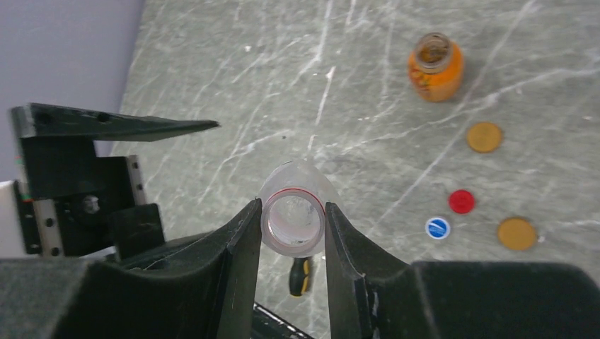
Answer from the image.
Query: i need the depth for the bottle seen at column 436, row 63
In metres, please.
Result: About 0.326 metres.
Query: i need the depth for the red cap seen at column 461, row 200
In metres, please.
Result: About 0.407 metres.
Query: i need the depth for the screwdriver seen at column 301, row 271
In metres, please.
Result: About 0.487 metres.
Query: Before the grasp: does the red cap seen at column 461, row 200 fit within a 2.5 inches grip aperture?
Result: Yes.
